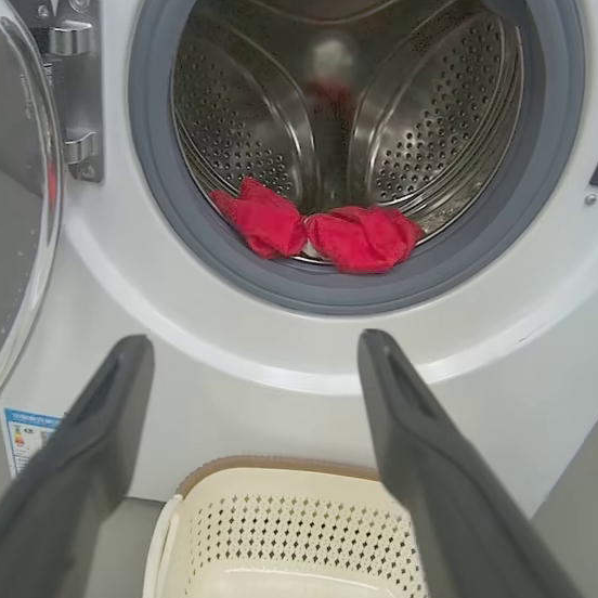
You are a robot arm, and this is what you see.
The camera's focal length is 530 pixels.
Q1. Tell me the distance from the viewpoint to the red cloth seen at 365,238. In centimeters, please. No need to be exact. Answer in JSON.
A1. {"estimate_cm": 50}

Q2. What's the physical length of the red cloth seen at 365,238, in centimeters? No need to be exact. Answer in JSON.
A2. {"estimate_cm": 11}

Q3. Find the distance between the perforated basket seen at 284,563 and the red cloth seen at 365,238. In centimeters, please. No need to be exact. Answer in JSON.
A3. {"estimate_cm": 36}

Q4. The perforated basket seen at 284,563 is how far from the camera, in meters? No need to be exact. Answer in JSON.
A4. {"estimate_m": 0.57}

